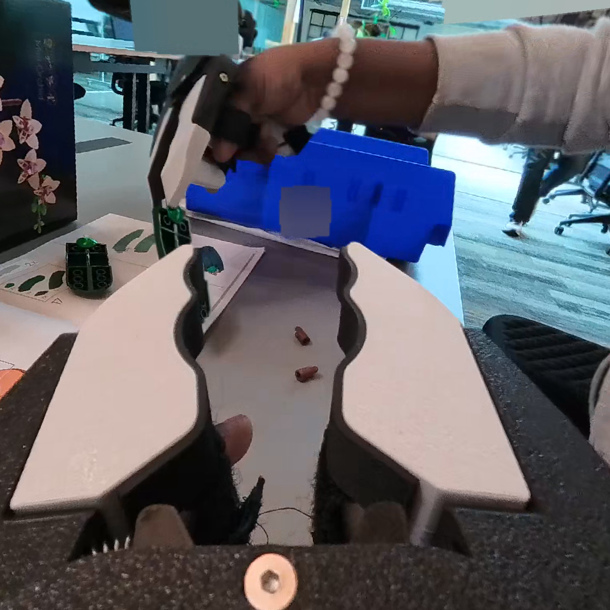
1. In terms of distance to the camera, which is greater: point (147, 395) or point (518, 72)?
point (518, 72)
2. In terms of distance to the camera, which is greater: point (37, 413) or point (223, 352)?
point (223, 352)
